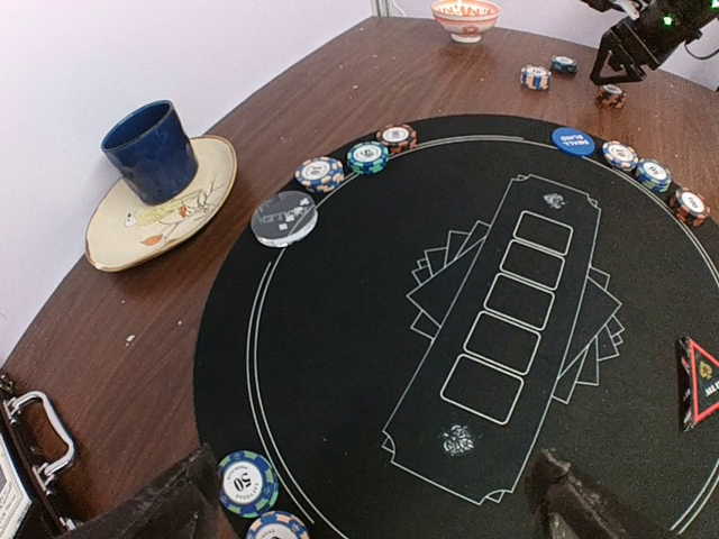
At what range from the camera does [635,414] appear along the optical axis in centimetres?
19.2

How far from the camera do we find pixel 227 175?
0.362 m

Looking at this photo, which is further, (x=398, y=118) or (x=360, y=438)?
(x=398, y=118)

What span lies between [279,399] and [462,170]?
0.836 ft

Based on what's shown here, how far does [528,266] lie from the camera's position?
268 mm

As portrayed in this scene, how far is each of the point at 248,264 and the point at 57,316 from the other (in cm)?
24.8

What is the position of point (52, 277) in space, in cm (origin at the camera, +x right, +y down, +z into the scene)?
(-37.8, -0.4, 34.2)

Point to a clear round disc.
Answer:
[283,216]

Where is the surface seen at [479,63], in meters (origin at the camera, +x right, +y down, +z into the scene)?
(0.160, -0.318, 0.476)

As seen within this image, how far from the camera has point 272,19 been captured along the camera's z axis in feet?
1.608

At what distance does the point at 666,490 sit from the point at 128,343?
42.2 cm

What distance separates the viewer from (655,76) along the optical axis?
433 millimetres

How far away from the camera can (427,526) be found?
181mm

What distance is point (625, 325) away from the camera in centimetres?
22.8

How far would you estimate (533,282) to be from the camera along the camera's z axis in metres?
0.260

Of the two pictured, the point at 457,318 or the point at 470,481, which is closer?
the point at 470,481

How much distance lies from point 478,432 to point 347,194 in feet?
0.756

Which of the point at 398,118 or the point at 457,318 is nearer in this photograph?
the point at 457,318
